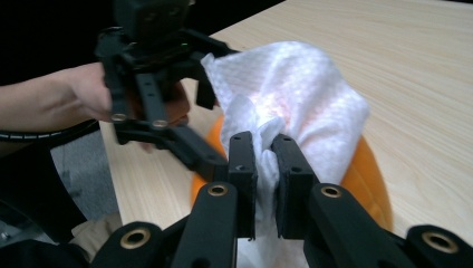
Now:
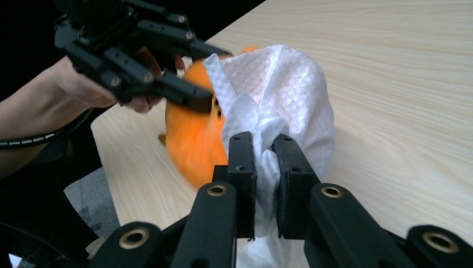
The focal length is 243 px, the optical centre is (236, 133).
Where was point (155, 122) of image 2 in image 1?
hidden
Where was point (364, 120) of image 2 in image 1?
[417, 158]
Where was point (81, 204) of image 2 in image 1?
[63, 168]
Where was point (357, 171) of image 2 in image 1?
[410, 220]
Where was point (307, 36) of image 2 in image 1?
[349, 44]
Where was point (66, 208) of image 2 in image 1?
[55, 183]
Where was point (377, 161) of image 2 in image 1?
[435, 213]
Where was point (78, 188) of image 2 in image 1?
[61, 149]
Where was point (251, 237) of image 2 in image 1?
on the gripper
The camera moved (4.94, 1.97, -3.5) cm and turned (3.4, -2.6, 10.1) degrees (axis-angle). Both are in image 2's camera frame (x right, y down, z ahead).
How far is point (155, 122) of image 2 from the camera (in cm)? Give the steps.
In image 1: hidden, so can't triangulate
Depth ~ 41.7 cm
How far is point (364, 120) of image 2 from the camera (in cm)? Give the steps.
In image 1: (417, 158)
Lens distortion: small
Without the rotation = (417, 158) rotated by (-3.4, 2.6, -10.1) degrees = (438, 139)
Shift in x = 438 - 364 = 74 px
Pixels from centre = 438 - 236 = 202 px
Depth = (focal length * move right - pixels from centre * move ahead) / shift = (243 * 4.94 - 202 * (-3.5)) / 74 = (1200.42 - (-707)) / 74 = 1907.42 / 74 = 25.8 cm
